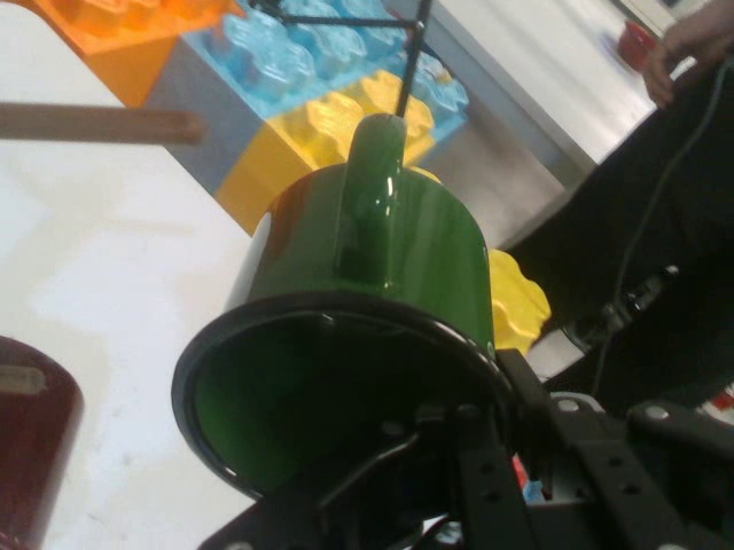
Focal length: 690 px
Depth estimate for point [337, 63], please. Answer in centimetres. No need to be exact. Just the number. 106
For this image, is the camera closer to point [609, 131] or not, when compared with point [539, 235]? No.
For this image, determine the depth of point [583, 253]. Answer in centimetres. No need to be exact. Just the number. 98
